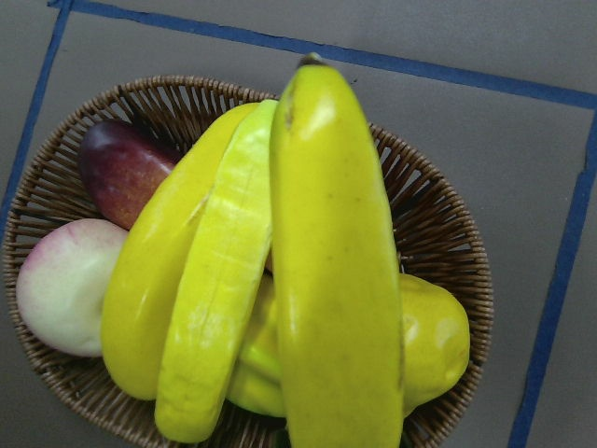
Seen from the camera, the spot at (x=483, y=336) lies at a depth of 24 cm.
The picture puts the spot at (x=108, y=347) at a depth of 22 cm.
The segment joining the spot at (x=548, y=221) and the spot at (x=279, y=187) has a length of 21 cm.
The actual distance between the spot at (x=117, y=406) and the spot at (x=108, y=347) is close to 8 cm.
The estimated depth of the spot at (x=214, y=261) from the camera is 19 cm.
Of the pair the spot at (x=117, y=406) and the spot at (x=279, y=187), the one farther out is the spot at (x=117, y=406).
From the lens, the spot at (x=548, y=126) is about 28 cm away.
